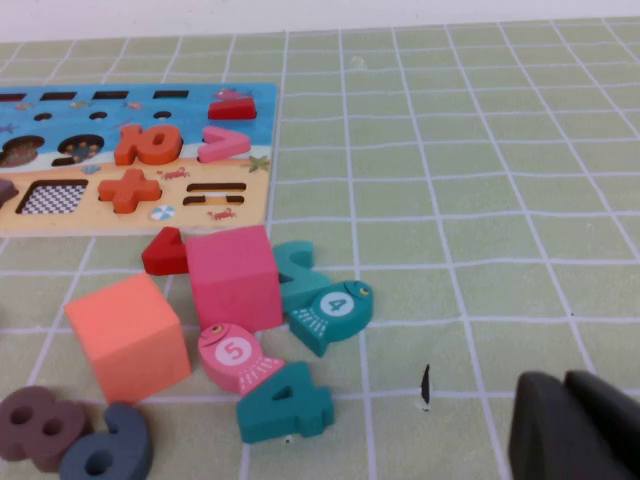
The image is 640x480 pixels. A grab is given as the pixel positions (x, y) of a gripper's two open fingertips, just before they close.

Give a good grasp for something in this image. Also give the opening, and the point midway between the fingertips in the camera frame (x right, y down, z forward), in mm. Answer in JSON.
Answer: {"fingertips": [[69, 168], [206, 159]], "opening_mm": 83, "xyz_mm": [-107, -51, 374]}

